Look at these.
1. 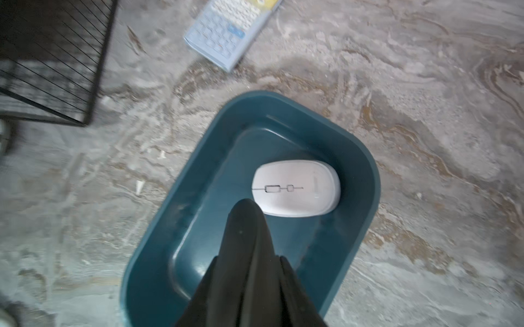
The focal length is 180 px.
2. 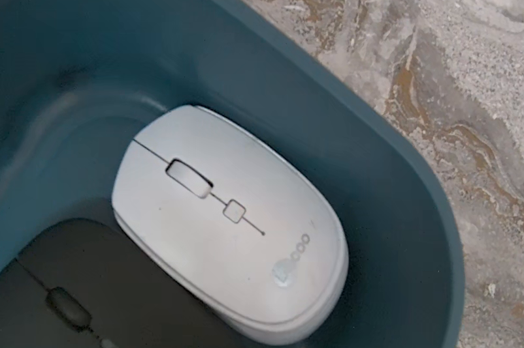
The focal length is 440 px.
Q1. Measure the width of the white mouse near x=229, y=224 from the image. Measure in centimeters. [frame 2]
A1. 5.8 cm

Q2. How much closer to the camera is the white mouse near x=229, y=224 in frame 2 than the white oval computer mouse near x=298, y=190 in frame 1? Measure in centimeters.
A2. 4.1 cm

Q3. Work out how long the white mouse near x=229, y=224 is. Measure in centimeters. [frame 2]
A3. 9.5 cm

